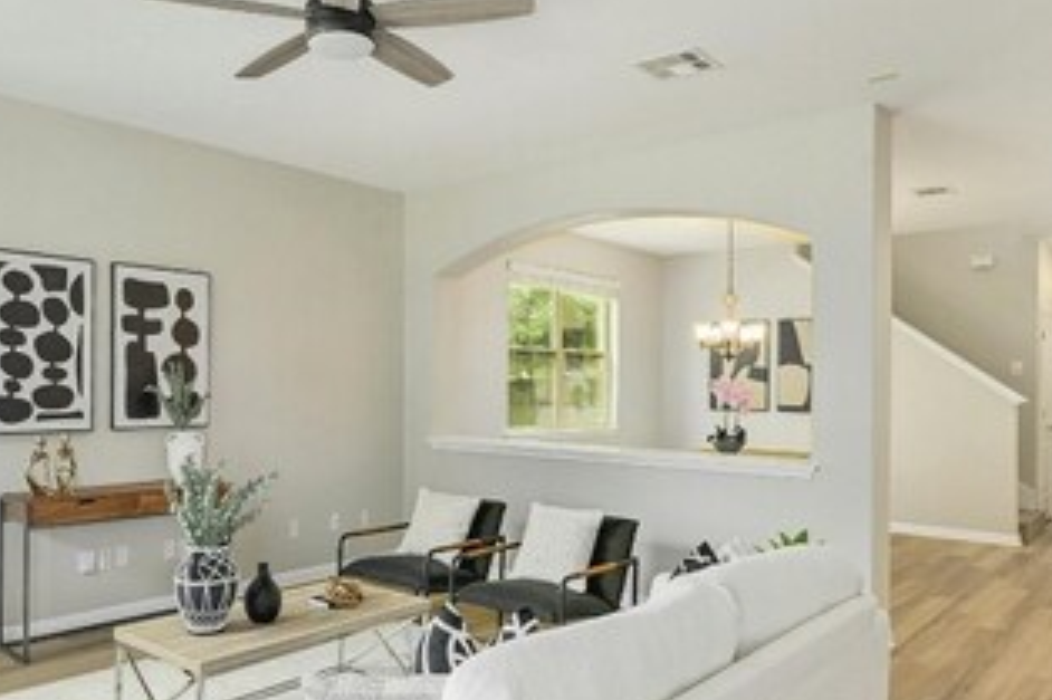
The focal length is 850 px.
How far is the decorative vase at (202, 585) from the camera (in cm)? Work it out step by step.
Opposite edges: (206, 546), (206, 635)
Physical size ≈ 33.8 cm
Apparent size = 635 − 546 = 89 px
Distance from the camera = focal length × physical size ÷ apparent size = 850 × 33.8 ÷ 89 = 322.8 cm
